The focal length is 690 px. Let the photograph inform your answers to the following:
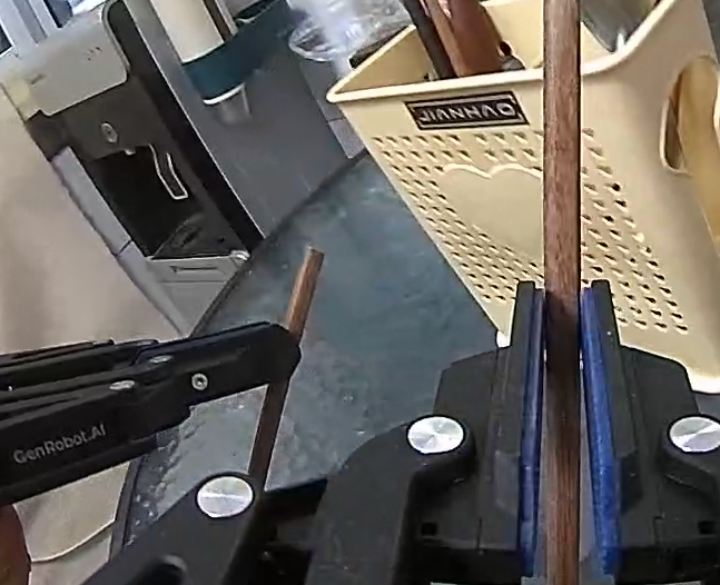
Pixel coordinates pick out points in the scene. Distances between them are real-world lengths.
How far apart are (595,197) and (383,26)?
2.536 ft

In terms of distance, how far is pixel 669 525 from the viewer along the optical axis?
0.230 feet

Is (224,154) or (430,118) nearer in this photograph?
(430,118)

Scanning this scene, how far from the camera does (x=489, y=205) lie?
0.250m

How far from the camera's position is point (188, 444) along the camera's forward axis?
437mm

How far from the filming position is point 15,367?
0.213 metres

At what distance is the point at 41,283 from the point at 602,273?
1.077m

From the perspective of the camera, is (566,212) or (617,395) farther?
(566,212)

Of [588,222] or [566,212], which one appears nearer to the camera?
[566,212]

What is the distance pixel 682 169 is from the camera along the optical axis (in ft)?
0.636

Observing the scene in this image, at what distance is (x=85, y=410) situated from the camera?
0.155m

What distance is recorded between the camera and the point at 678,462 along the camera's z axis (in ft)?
0.244

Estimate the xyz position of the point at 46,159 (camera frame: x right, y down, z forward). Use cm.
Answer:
(-56.3, -19.2, 110.5)

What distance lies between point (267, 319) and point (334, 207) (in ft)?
0.444

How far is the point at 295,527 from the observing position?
8.3cm

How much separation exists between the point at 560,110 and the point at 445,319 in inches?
11.04

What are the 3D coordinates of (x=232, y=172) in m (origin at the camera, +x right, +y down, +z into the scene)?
(-0.193, -0.167, 0.998)
